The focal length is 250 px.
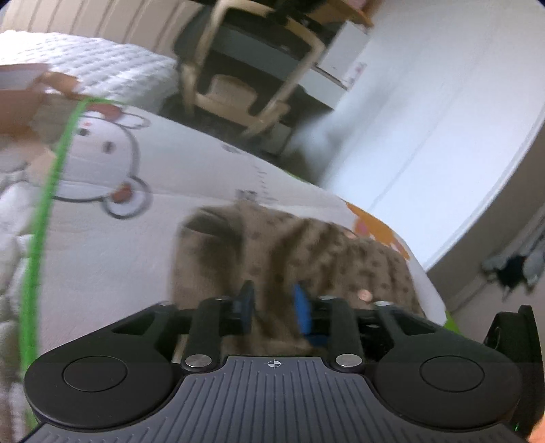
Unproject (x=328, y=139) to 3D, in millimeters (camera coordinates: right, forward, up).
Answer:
(317, 1442, 536)

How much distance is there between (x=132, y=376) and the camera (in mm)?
49

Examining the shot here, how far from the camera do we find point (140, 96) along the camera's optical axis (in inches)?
18.91

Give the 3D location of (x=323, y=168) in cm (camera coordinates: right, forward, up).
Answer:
(27.5, 142.5, 35.0)

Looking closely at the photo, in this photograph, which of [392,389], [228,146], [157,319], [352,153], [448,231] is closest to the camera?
[392,389]

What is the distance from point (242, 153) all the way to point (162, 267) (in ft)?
0.84

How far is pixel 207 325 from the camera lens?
0.08m

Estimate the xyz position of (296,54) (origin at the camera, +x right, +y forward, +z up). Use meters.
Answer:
(0.078, 0.825, 0.680)

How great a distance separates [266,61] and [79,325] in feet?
3.38

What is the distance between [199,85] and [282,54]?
35.8 cm

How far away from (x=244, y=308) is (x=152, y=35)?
138.6cm

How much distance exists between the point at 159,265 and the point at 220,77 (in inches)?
36.42

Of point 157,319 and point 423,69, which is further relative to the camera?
point 423,69

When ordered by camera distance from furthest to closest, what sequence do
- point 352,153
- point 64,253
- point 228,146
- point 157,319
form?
1. point 352,153
2. point 228,146
3. point 64,253
4. point 157,319

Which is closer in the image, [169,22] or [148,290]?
[148,290]

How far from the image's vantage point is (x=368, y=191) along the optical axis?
3.543ft

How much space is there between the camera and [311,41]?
0.76m

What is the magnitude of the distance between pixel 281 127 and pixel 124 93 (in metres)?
1.50

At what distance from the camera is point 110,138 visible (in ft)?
0.87

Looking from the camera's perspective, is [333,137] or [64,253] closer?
[64,253]

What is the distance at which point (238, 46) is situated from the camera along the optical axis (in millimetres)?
799

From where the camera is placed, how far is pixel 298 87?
3.461 ft

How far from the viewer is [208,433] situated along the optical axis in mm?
36
